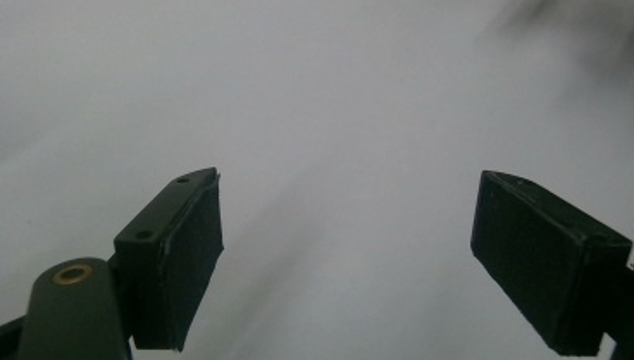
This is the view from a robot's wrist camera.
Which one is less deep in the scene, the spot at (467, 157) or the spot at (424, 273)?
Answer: spot at (424, 273)
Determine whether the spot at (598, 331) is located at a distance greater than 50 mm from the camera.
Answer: yes
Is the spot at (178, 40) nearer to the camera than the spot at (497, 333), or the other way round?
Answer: spot at (497, 333)
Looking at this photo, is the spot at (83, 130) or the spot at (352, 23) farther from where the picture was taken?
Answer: spot at (352, 23)
